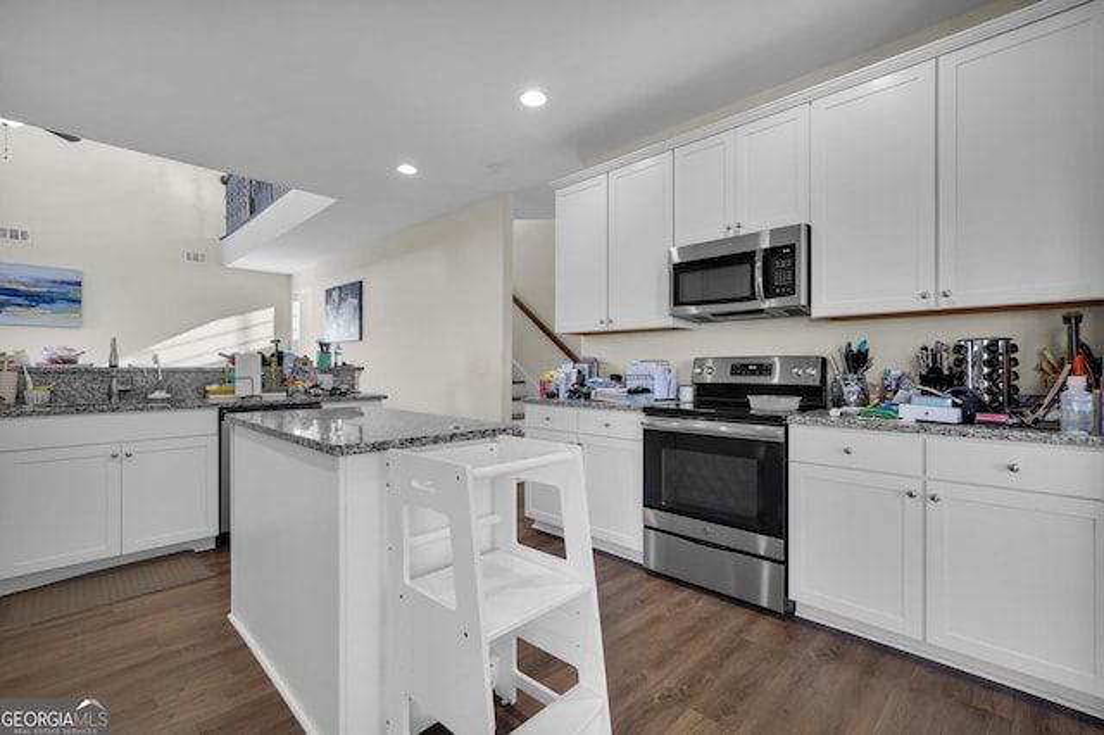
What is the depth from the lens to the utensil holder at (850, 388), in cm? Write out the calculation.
Opposite edges: (830, 390), (869, 390)
Physical span across the view ≈ 18.0 cm
Apparent span = 869 - 830 = 39 px
Focal length ≈ 510 px
Distance = focal length · physical span / apparent span = 510 · 18.0 / 39 = 235.4 cm
